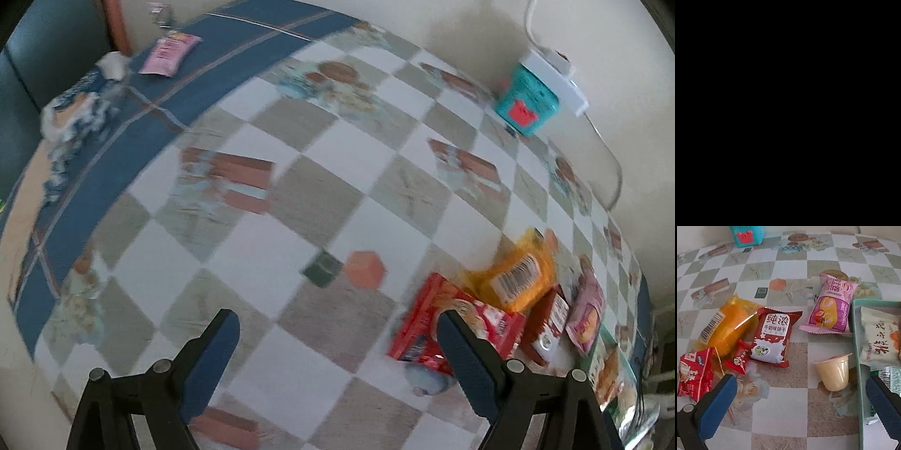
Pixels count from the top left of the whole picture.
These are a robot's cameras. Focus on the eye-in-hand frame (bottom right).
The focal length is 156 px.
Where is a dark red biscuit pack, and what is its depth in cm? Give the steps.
Pixel: (771, 337)
Endpoints: (755, 331), (789, 339)
Size in the image = sqrt((789 - 755)**2 + (339 - 331)**2) = 35 px
Real size ~ 4.4 cm
Depth = focal length * real size / size in the image = 156 * 4.4 / 35 = 19.6 cm
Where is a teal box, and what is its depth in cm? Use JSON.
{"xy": [747, 227], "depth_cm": 29.7}
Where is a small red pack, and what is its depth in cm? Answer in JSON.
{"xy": [695, 374], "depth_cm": 14.9}
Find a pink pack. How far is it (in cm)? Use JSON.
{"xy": [832, 306], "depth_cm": 19.6}
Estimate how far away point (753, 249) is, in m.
0.343
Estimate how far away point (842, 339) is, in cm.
21.1
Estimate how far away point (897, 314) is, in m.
0.209
